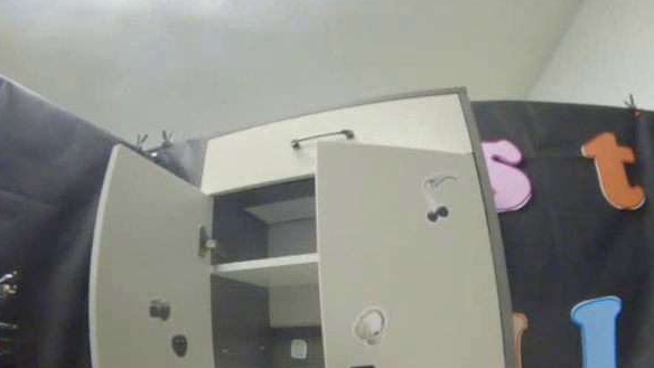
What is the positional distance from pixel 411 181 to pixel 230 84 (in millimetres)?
2059

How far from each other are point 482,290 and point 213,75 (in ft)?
7.17

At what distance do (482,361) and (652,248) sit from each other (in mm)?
763

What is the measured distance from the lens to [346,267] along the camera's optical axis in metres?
0.45

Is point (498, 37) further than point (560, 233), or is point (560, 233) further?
point (498, 37)

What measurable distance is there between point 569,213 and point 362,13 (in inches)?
65.09

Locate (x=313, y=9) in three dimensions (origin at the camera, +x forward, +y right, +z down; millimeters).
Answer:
(1759, -115, -1097)

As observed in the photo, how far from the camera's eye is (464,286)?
0.44 metres

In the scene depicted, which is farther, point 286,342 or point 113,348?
point 286,342

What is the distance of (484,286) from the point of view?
0.43 m

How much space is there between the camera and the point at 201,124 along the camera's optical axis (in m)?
2.53

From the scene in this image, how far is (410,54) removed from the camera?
219.1 cm

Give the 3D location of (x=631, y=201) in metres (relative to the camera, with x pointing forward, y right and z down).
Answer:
(0.762, 0.856, -0.001)

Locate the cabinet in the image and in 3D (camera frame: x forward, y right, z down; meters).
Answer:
(335, 346), at (0.398, 0.006, 0.224)

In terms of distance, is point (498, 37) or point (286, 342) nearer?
point (286, 342)

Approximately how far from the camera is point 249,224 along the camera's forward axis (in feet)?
2.65

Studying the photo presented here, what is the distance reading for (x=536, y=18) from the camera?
180.0cm

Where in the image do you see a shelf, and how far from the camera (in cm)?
(264, 271), 64.1 cm

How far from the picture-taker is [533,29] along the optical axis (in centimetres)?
188.7
